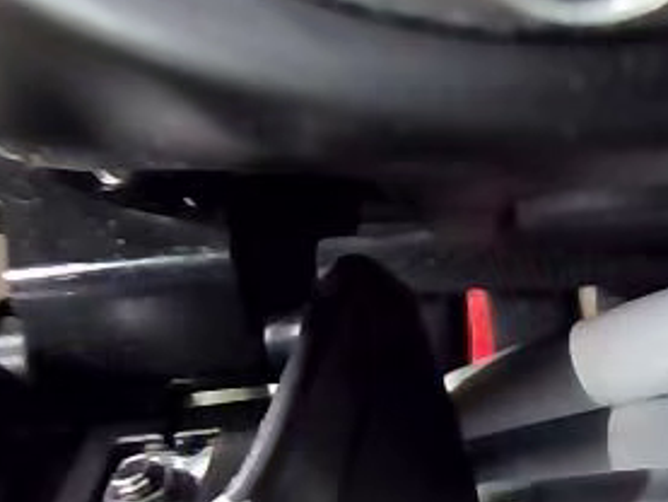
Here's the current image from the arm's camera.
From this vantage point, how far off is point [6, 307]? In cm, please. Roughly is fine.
7 centimetres
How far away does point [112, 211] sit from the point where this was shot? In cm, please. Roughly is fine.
7 centimetres
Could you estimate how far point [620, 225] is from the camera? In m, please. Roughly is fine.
0.06 metres
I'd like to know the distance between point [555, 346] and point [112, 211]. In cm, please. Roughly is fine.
5 centimetres
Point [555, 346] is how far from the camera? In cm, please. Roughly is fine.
8 centimetres
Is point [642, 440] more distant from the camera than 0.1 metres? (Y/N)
N
